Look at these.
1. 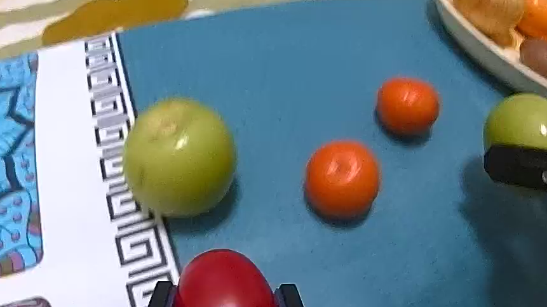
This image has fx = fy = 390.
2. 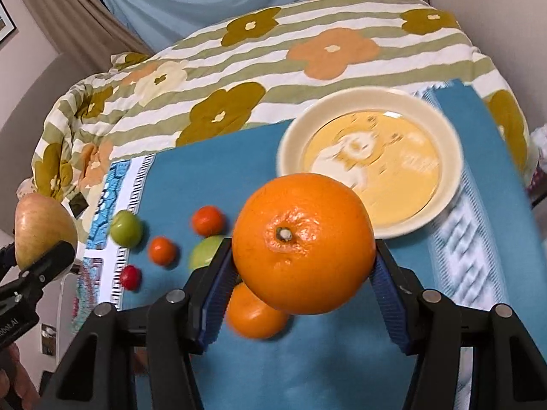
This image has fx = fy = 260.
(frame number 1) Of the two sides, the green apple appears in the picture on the left.
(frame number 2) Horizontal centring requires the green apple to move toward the right.
